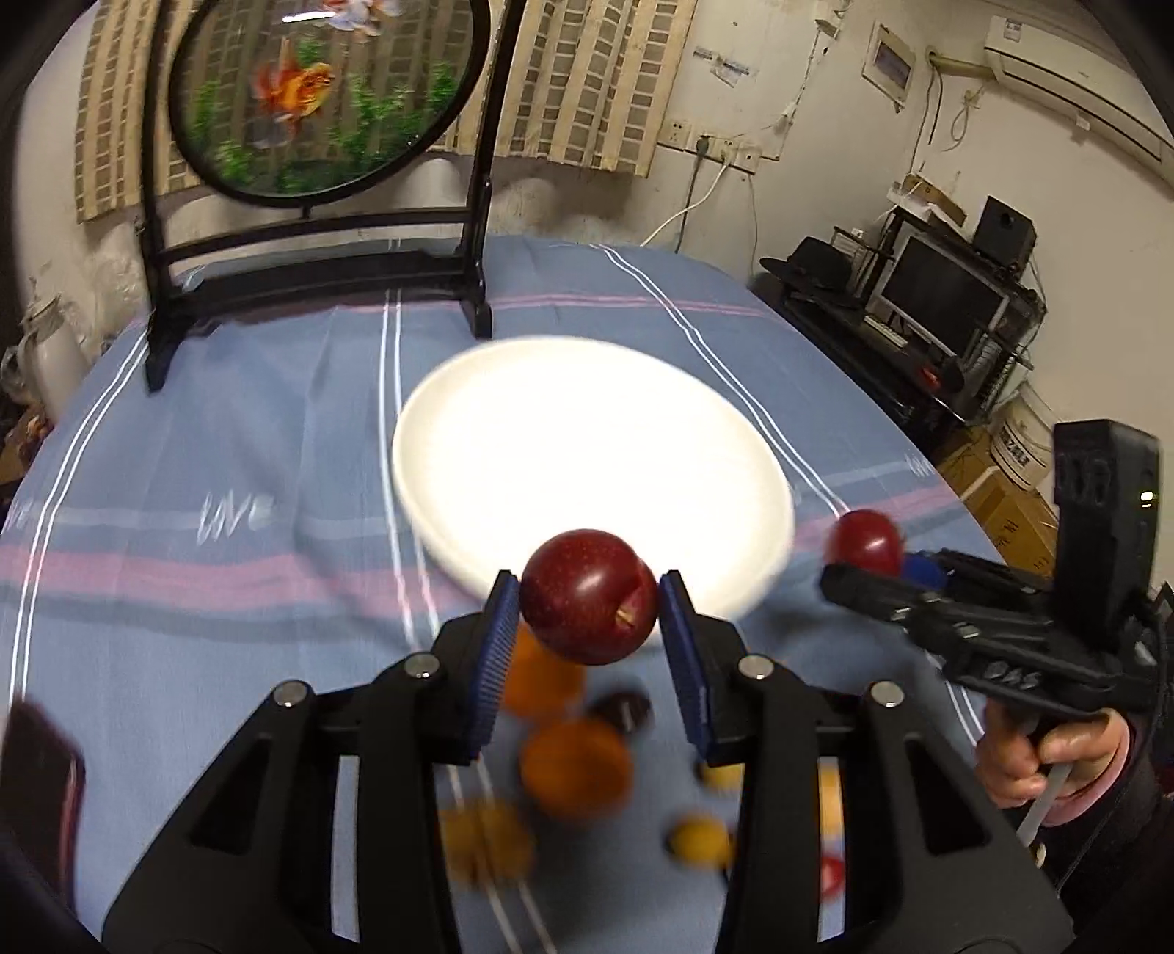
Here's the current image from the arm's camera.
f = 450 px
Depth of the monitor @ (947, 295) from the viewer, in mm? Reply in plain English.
Relative to the camera, the monitor @ (947, 295) sits at a depth of 1015 mm.
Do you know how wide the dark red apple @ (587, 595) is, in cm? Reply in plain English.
To grasp the dark red apple @ (587, 595), the gripper must open about 3.9 cm.
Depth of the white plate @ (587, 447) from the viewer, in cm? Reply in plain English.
The estimated depth of the white plate @ (587, 447) from the camera is 31.2 cm.
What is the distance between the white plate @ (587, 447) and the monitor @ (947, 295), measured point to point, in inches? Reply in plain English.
The distance from the white plate @ (587, 447) to the monitor @ (947, 295) is 56.8 in.
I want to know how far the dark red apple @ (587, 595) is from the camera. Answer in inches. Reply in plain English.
The dark red apple @ (587, 595) sits 4.3 in from the camera.
